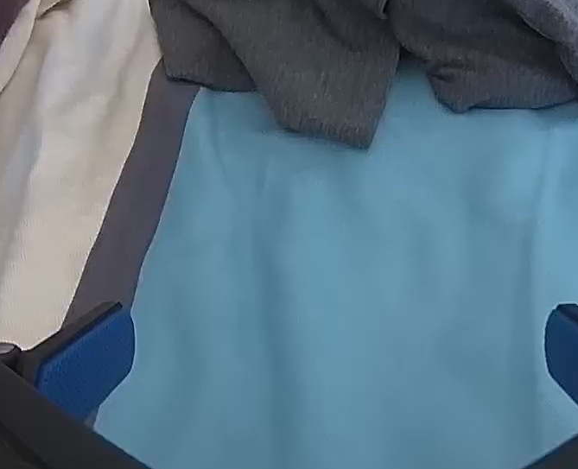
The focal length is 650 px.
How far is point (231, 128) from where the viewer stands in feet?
1.03

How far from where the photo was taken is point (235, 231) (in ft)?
0.92

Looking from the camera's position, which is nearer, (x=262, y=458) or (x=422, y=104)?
(x=262, y=458)

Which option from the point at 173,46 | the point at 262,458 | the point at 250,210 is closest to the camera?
the point at 262,458

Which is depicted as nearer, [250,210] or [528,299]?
[528,299]

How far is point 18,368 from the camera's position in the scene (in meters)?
0.10

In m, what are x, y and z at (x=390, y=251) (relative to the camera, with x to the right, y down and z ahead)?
(0.042, 0.007, 0.264)

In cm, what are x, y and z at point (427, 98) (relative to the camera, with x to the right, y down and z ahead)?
(6.8, -6.6, 30.6)

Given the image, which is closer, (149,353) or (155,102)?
(149,353)

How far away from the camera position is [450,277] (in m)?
0.25

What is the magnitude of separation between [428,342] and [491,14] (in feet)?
0.51

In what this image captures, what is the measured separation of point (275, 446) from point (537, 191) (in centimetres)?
15.4

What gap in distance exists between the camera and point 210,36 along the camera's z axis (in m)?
0.34

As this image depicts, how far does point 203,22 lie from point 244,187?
11.2cm

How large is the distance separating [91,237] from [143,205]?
2.9 centimetres

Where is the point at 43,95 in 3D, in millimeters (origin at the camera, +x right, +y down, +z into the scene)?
(-145, -79, 353)

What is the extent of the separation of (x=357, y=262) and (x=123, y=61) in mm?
195

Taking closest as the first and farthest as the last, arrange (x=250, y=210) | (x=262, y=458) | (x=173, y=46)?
(x=262, y=458) → (x=250, y=210) → (x=173, y=46)

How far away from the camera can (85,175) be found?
310 millimetres

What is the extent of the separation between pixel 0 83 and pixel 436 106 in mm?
253

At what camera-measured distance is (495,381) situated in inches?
8.87

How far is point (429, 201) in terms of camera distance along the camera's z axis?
274 millimetres

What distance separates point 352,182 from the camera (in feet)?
0.94
